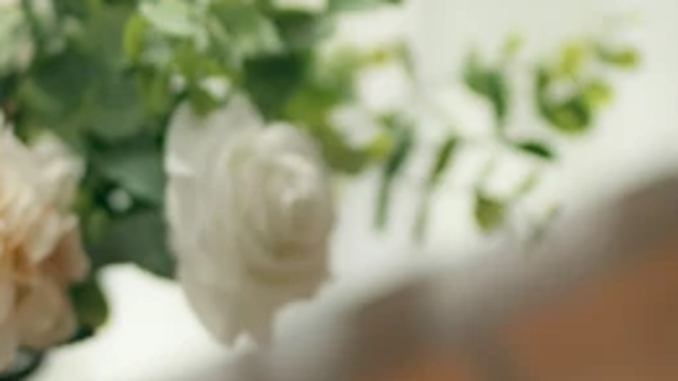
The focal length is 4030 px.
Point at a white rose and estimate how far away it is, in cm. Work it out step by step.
Position in the image: (246, 217)
Opposite edges: (233, 100), (262, 340)
Size in the image = sqrt((262 - 233)**2 + (340 - 100)**2) = 242 px
Actual size ~ 7.5 cm
Depth = focal length * actual size / size in the image = 4030 * 7.5 / 242 = 124.9 cm
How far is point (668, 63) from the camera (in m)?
1.836
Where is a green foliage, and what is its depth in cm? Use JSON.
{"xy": [217, 16], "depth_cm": 128.1}
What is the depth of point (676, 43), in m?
1.829
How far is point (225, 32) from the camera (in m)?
1.284
